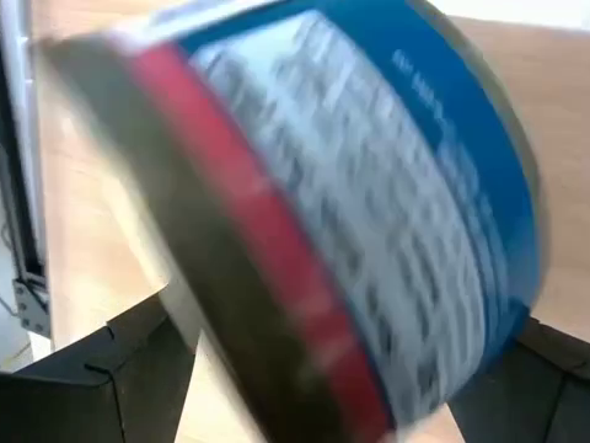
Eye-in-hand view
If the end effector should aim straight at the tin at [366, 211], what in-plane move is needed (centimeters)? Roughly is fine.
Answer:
right 0 centimeters / up 4 centimeters
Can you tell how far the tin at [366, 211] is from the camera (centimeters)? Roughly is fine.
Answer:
~5 centimeters
